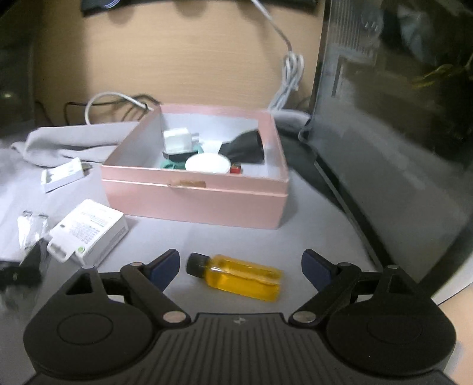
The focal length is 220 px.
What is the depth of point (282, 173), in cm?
22.4
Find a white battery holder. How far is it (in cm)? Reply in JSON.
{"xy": [64, 175], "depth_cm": 25.8}
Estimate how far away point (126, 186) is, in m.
0.206
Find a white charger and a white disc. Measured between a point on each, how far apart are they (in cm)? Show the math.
White charger: pixel (176, 140), depth: about 32.9 cm
White disc: pixel (207, 165), depth: about 26.1 cm
Gap across the image: about 8.2 cm
Depth gap = 32.9 - 26.1 = 6.8 cm
Straight-line distance = sqrt(gap across the image^2 + depth gap^2) = sqrt(8.2^2 + 6.8^2) = 10.7 cm
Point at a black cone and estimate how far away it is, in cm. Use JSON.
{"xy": [245, 147], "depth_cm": 31.5}
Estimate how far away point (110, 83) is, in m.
0.362
